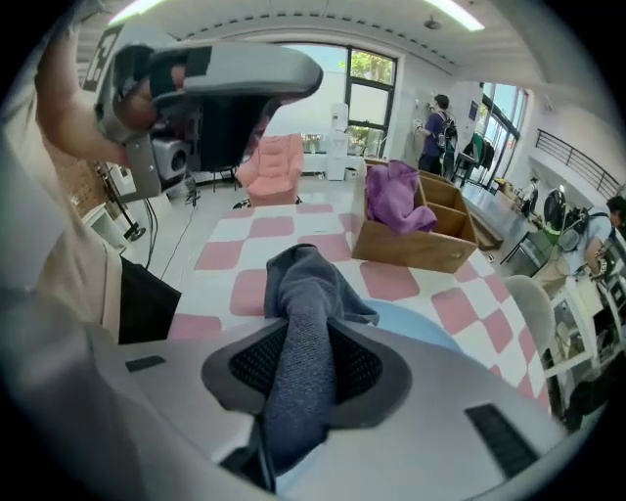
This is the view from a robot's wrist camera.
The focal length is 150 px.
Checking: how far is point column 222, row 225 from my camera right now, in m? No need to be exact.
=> That's 0.28 m.
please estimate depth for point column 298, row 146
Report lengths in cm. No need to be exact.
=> Maybe 144 cm.
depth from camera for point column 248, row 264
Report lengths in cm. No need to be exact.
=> It's 21 cm away.
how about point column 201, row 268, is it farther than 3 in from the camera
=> yes
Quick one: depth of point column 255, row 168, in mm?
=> Roughly 1477 mm.
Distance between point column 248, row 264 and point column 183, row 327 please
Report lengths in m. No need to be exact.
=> It comes to 0.13 m.
